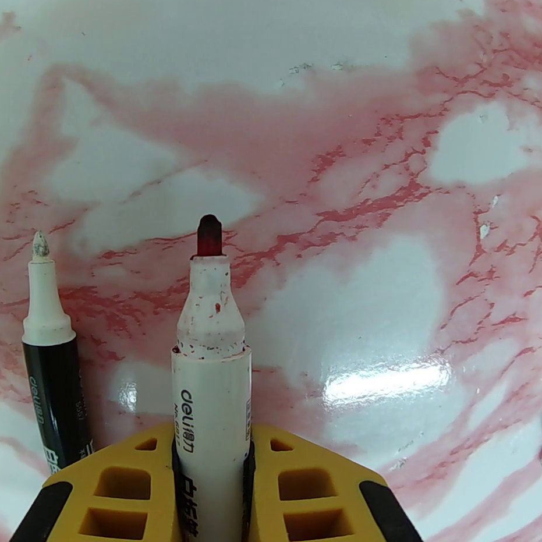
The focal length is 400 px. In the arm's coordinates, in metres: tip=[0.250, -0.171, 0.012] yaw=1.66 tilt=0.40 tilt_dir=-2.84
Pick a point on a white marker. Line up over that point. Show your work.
White marker: pixel (212, 388)
Going straight down, the gripper lands at: (192, 427)
Offset right in the picture ≈ 0.006 m
Offset up in the picture ≈ 0.022 m
Picture right, in the arm's axes = (cos(yaw), sin(yaw)) = (cos(1.66), sin(1.66)) = (-0.089, 0.996)
Picture up, in the arm's axes = (-sin(yaw), cos(yaw)) = (-0.996, -0.089)
Move = offset right × picture right + offset up × picture up = 0.006 × (-0.089, 0.996) + 0.022 × (-0.996, -0.089) = (-0.022, 0.004) m
Goal = tip + move = (0.250, -0.171) + (-0.022, 0.004) = (0.228, -0.167) m
Length of the move = √((-0.022)² + 0.004²) = 0.022 m
Already lined up (within 0.02 m)? 0.022 ≥ 0.02, so no
